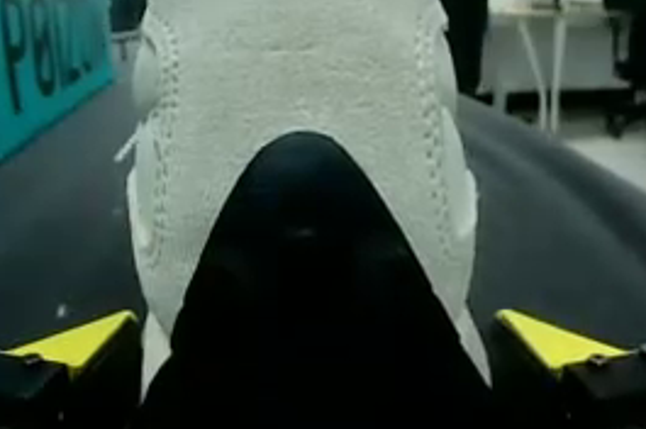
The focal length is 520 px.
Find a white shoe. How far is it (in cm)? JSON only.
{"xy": [298, 18], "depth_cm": 9.7}
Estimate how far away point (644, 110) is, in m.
2.861
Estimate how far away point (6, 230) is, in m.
0.222
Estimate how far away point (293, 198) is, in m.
0.084
